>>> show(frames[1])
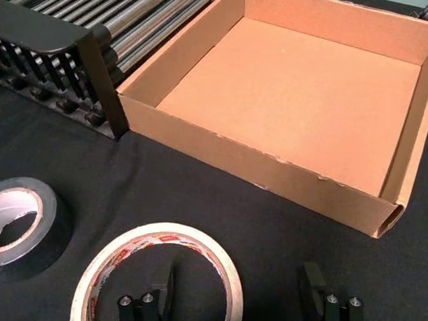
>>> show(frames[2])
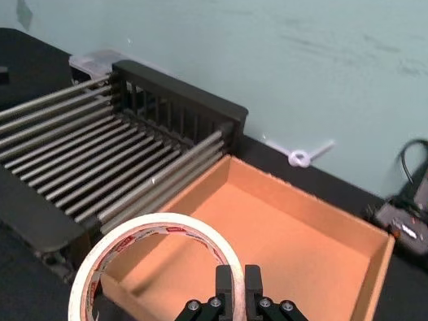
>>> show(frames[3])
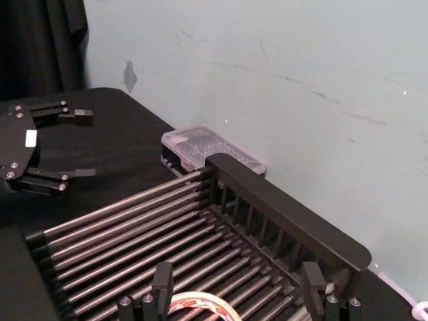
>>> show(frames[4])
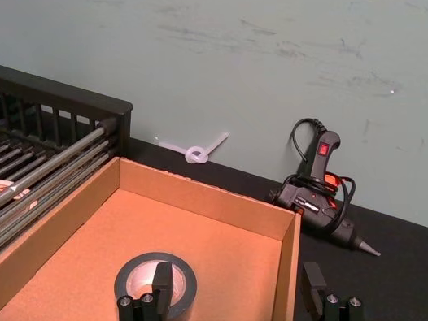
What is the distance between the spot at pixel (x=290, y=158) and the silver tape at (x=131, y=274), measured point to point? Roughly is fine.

Close to 10 inches.

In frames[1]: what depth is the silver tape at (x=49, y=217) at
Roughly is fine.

7 inches or so.

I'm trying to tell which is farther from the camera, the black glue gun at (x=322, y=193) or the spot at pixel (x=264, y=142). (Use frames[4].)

The spot at pixel (x=264, y=142), by depth.

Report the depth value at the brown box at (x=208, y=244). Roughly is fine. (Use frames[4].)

Depth: 12 inches.

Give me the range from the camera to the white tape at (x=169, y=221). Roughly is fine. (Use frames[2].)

I'd estimate 7 inches.

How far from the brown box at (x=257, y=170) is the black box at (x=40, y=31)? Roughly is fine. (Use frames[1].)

roughly 6 inches

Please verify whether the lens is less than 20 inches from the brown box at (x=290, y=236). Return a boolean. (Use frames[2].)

true

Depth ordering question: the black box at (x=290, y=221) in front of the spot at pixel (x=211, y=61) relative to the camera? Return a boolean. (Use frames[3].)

true

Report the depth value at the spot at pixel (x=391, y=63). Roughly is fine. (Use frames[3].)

Somewhere near 12 inches.

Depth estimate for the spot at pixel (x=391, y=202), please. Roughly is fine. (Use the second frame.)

About 13 inches from the camera.

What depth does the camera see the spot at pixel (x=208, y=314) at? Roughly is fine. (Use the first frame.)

It's roughly 7 inches from the lens.

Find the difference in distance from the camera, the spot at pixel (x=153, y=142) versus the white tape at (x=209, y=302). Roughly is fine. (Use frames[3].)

Depth difference is 12 inches.

